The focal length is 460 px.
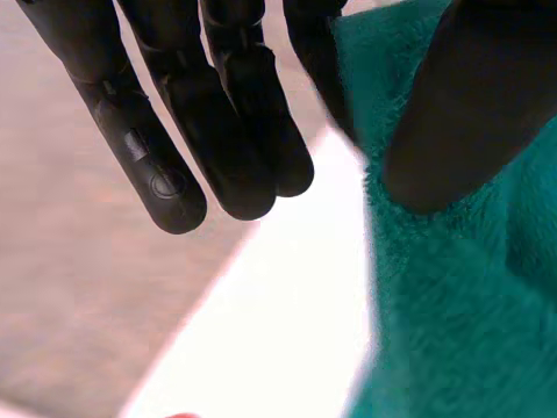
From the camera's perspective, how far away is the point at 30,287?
0.590 m

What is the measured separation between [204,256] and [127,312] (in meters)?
0.131

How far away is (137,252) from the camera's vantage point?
626mm

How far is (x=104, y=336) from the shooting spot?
0.637 meters

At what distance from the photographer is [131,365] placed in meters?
0.659

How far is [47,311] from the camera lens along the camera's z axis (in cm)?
60.4

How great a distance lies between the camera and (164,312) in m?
0.659

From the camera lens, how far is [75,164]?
1.877ft

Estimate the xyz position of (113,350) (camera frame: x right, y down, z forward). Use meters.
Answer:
(-0.233, 0.200, 0.646)

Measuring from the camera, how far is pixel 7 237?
22.35 inches

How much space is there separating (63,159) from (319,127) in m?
0.350

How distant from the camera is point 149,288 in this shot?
0.643 meters

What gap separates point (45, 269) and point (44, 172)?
126mm

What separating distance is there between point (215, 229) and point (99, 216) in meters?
0.156

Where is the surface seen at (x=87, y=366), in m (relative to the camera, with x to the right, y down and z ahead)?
(-0.266, 0.221, 0.639)

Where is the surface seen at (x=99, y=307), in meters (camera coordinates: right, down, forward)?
(-0.243, 0.134, 0.625)

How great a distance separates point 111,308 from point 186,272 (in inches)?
4.39

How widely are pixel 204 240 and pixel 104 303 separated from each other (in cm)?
15.9
